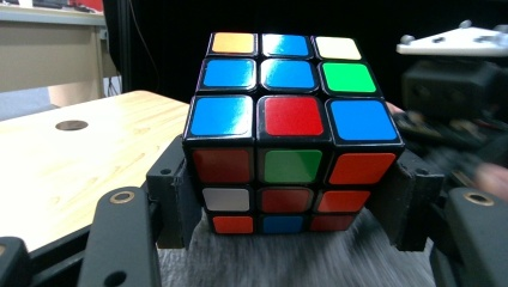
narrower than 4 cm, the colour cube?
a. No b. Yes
a
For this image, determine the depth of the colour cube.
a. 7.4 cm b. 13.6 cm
a
